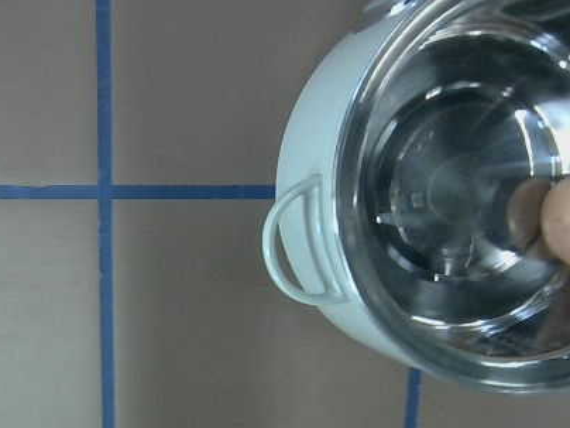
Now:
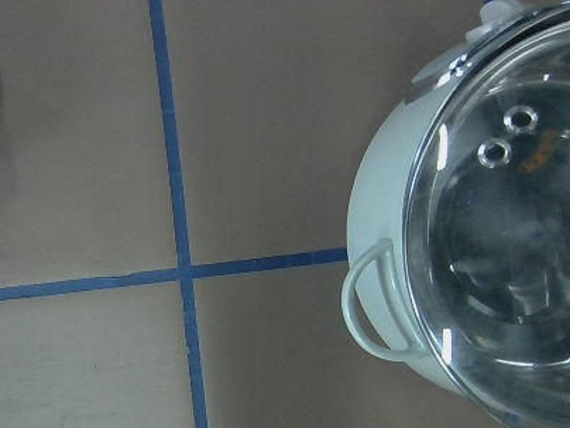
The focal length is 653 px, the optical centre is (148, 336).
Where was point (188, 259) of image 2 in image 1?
[109, 177]
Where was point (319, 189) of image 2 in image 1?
[255, 118]
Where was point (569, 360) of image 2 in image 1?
[479, 323]
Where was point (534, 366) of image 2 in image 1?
[444, 325]
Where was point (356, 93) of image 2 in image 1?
[305, 18]
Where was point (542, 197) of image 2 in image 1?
[476, 154]
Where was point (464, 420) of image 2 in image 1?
[370, 373]
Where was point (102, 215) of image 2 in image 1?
[20, 116]
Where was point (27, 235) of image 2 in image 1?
out of view
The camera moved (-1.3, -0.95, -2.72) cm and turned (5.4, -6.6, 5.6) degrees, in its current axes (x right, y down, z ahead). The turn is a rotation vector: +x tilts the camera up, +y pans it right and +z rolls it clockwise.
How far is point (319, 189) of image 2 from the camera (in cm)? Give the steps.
In image 1: (255, 118)
Lens distortion: small
Without the rotation = (255, 118) rotated by (-5.4, 6.6, -5.6) degrees = (311, 167)
Parallax in y = 167 - 189 = -22 px
Pixels from centre = 167 - 336 = -169 px
Depth = (focal length × move down - pixels from centre × move ahead) / parallax = (653 × (-0.95) - (-169) × (-2.72)) / (-22) = (-620.35 - 459.68) / (-22) = -1080.03 / (-22) = 49.1 cm
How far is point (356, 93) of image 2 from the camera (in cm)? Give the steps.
In image 1: (305, 18)
Lens distortion: small
Without the rotation = (305, 18) rotated by (-5.4, 6.6, -5.6) degrees = (350, 65)
Parallax in y = 65 - 93 = -28 px
Pixels from centre = 65 - 336 = -271 px
Depth = (focal length × move down - pixels from centre × move ahead) / parallax = (653 × (-0.95) - (-271) × (-2.72)) / (-28) = (-620.35 - 737.12) / (-28) = -1357.47 / (-28) = 48.5 cm
